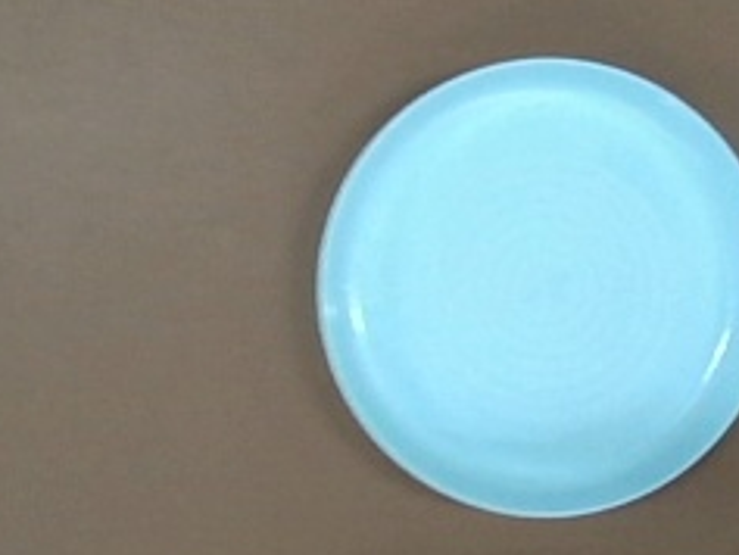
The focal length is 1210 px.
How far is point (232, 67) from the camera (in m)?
0.49
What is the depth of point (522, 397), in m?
0.50
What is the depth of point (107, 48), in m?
0.49
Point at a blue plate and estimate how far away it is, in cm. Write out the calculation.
Pixel: (550, 247)
Opposite edges: (547, 60), (547, 516)
Size in pixels = 516 − 60 = 456 px
Physical size ≈ 18.5 cm
Depth = focal length × physical size ÷ size in pixels = 1210 × 18.5 ÷ 456 = 49.1 cm
